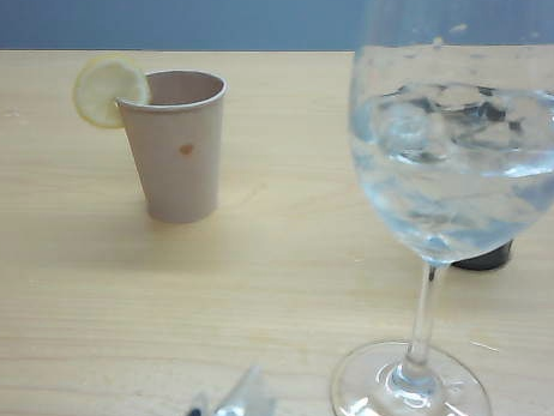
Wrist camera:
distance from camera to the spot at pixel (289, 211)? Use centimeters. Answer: 40.9 cm
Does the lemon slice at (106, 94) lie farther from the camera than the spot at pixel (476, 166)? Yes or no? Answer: yes
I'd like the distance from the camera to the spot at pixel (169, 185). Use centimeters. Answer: 37.6 cm
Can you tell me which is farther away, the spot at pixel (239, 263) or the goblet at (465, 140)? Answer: the spot at pixel (239, 263)
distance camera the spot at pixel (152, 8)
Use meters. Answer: 0.740 m
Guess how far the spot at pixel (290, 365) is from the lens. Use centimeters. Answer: 28.2 cm
